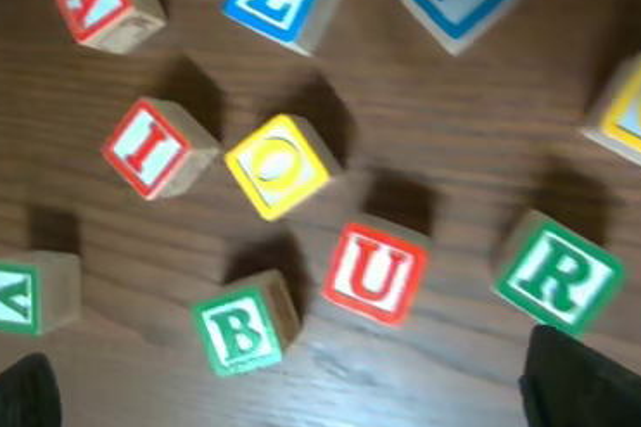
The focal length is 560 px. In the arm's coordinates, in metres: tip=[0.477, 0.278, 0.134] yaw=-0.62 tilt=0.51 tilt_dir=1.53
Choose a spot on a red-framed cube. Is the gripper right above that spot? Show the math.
Red-framed cube: pixel (380, 254)
Where the gripper would land: (365, 283)
Error right in the picture: about 0.005 m
Error up in the picture: about 0.011 m
Picture right, in the arm's axes = (cos(yaw), sin(yaw)) = (cos(-0.62), sin(-0.62)) = (0.814, -0.581)
Picture up, in the arm's axes = (-sin(yaw), cos(yaw)) = (0.581, 0.814)
Move = error right * picture right + error up * picture up = 0.005 * (0.814, -0.581) + 0.011 * (0.581, 0.814) = (0.010, 0.006) m
Target = tip + move = (0.477, 0.278) + (0.010, 0.006) = (0.487, 0.284) m
Distance to move = sqrt(0.010^2 + 0.006^2) = 0.012 m
Lined up (within 0.02 m)? 0.012 < 0.02, so yes
